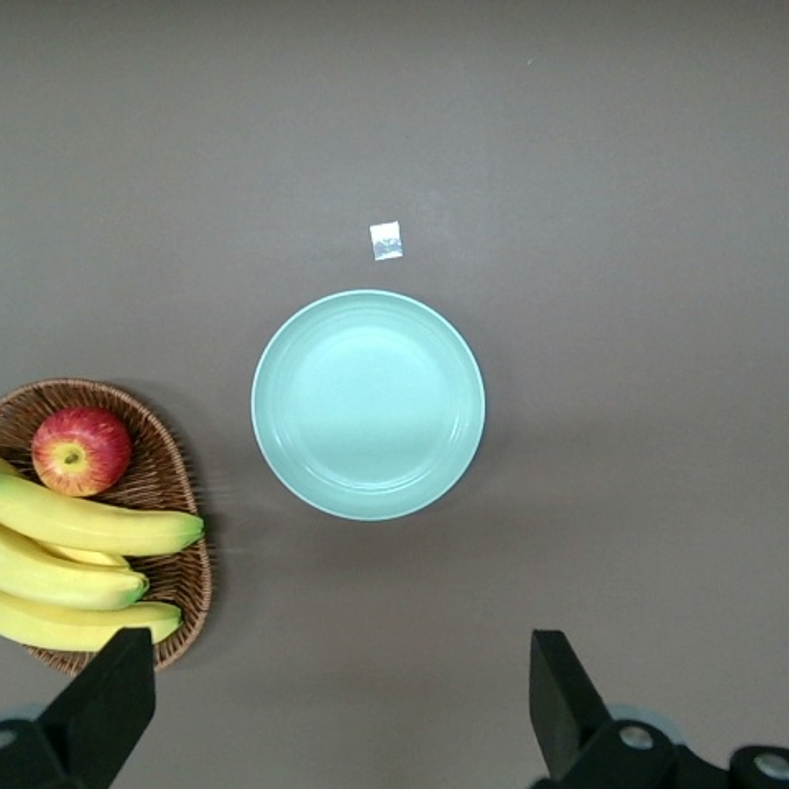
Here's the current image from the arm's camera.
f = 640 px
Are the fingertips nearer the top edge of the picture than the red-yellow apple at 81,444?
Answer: No
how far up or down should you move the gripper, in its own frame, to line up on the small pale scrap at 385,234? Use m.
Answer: 0.171 m up
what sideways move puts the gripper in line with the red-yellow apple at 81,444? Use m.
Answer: 0.235 m left
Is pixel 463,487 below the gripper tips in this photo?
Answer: No
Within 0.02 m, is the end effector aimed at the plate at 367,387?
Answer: No
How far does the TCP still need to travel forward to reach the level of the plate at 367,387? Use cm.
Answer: 39.9 cm
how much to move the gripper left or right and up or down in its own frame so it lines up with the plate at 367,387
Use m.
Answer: 0.006 m left / 0.040 m up
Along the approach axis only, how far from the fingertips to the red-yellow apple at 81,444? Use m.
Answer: 0.348 m
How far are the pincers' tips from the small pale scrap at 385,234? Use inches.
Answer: 17.0 in
